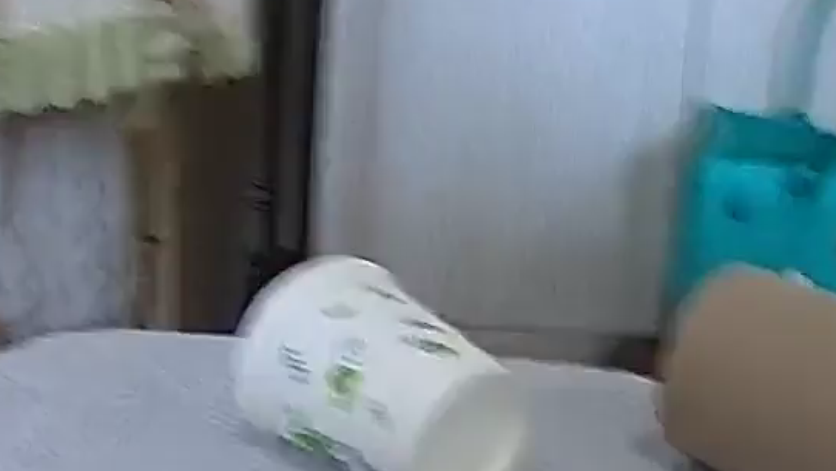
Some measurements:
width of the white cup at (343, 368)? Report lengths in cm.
Best guess: 5.9 cm.
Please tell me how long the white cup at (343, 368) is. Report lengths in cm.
close to 10.5 cm
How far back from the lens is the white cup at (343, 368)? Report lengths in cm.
I'd say 36.6 cm.
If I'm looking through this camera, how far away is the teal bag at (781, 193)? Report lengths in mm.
I'd estimate 908 mm.
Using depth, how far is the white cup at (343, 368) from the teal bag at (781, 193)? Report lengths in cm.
~61.3 cm
